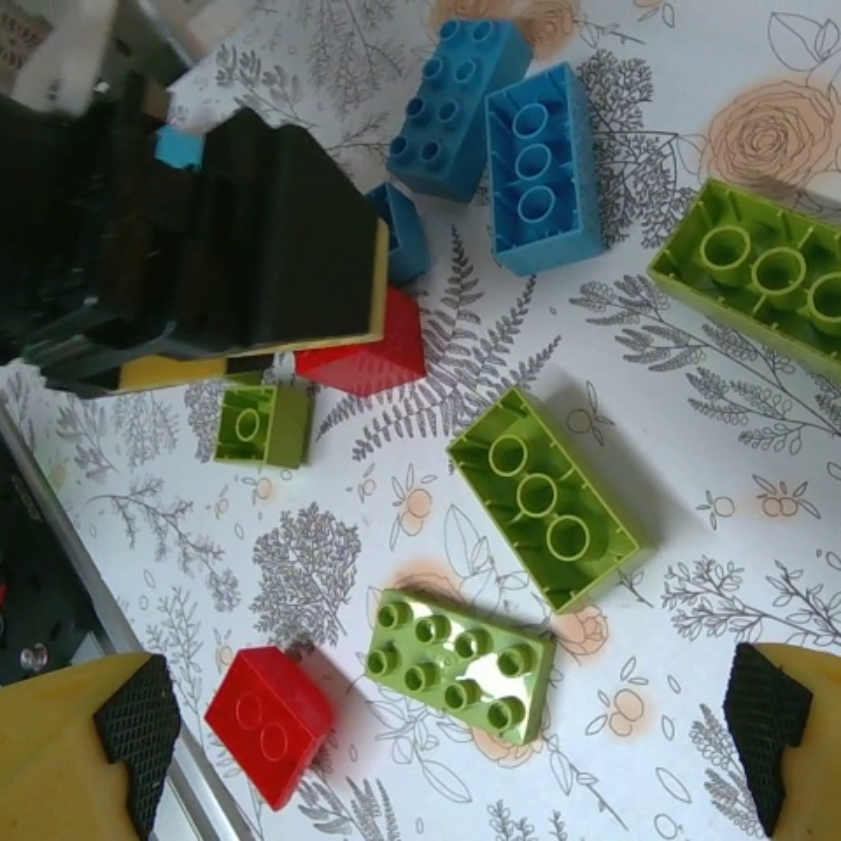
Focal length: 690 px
1. Which way should the lime green brick at (820, 293) slide to get closer to the centre of the photo, right or left?
A: left
B: right
A
2. Seen from the camera, does reaching the lime green brick at (820, 293) from its left put the hand between the blue brick at (540, 141) and the lime green brick at (820, 293)?
A: no
B: yes
B
